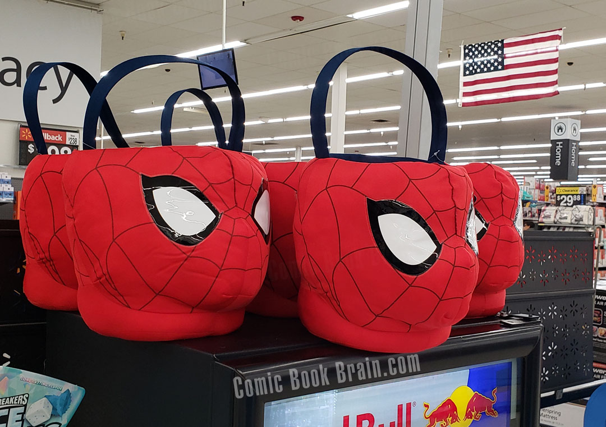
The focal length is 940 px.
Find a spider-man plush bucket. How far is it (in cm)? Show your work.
Position in the image: (384, 235)
Edges: (371, 46), (393, 352)
Size in pixels = sqrt((393 - 371)**2 + (352 - 46)**2) = 307 px
Physical size ~ 44.9 cm
Depth = focal length * physical size / size in pixels = 940 * 44.9 / 307 = 137.5 cm
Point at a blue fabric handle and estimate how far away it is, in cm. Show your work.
Position in the image: (152, 61)
Edges: (95, 88), (243, 104)
Size in pixels = sqrt((243 - 95)**2 + (104 - 88)**2) = 149 px
Physical size ~ 23.5 cm
Depth = focal length * physical size / size in pixels = 940 * 23.5 / 149 = 148.3 cm
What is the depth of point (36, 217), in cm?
156.7
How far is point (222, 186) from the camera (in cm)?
138.2
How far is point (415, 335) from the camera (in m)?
1.41
